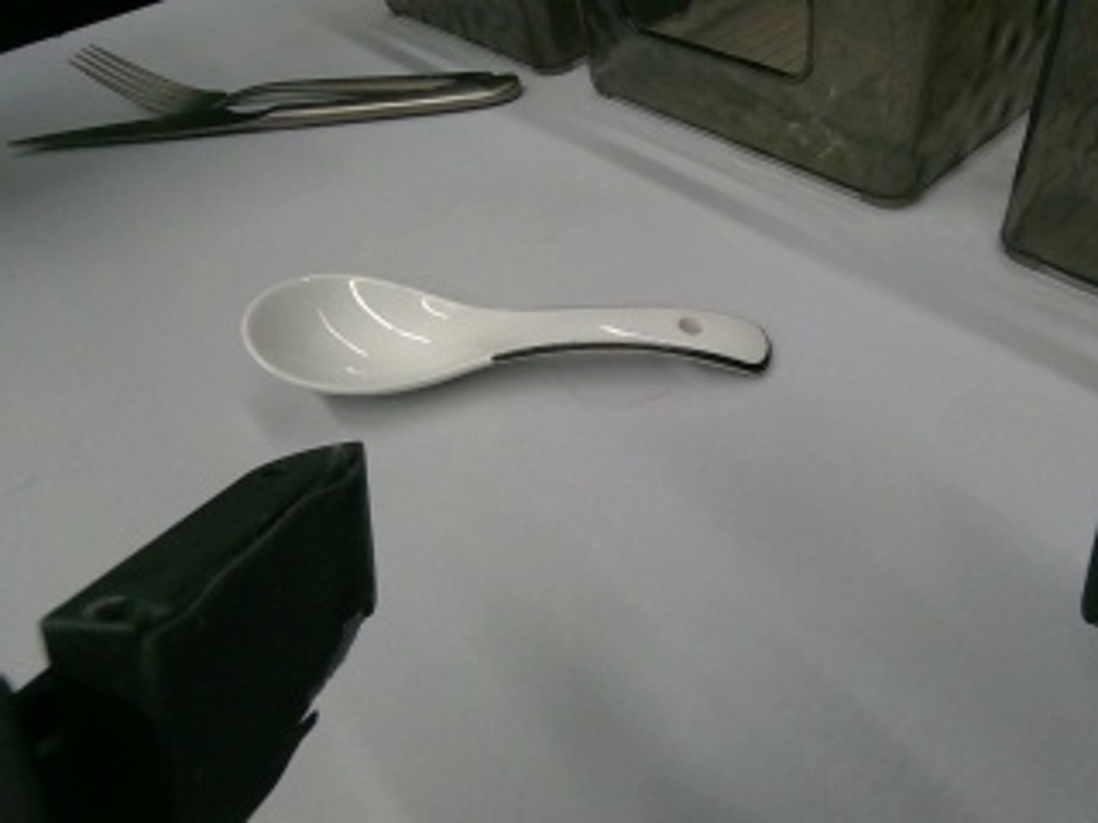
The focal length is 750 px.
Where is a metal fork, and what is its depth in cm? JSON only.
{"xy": [162, 94], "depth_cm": 35.6}
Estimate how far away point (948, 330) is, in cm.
18.3
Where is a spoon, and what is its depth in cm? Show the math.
Pixel: (344, 334)
Opposite edges: (245, 334), (763, 334)
Apparent size = 763 - 245 = 518 px
Real size: about 13.2 cm
Depth = focal length * real size / apparent size = 750 * 13.2 / 518 = 19.1 cm
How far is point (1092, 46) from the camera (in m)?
0.159
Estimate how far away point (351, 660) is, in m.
0.150
